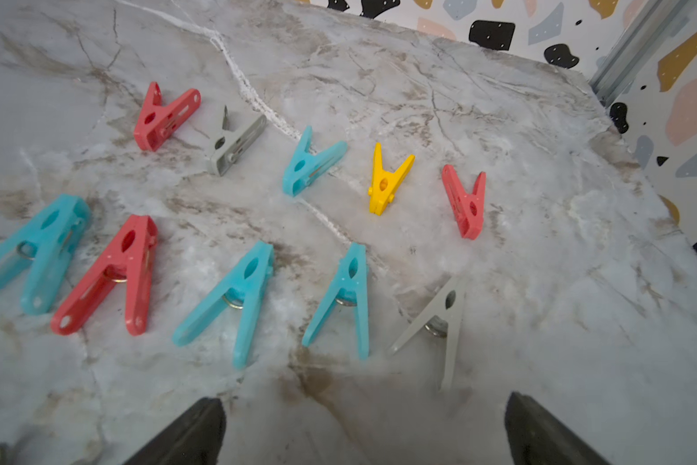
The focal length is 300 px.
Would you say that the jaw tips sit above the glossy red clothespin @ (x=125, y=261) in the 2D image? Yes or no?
No
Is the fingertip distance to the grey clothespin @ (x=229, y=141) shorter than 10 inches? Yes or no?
Yes
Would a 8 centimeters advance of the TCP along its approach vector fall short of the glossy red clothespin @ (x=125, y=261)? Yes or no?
No
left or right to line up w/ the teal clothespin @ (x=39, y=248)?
Left
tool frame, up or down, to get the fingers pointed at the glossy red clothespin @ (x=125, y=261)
Up
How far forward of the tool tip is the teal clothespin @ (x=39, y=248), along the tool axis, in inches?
2.0 inches
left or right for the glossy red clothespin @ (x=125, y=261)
Left
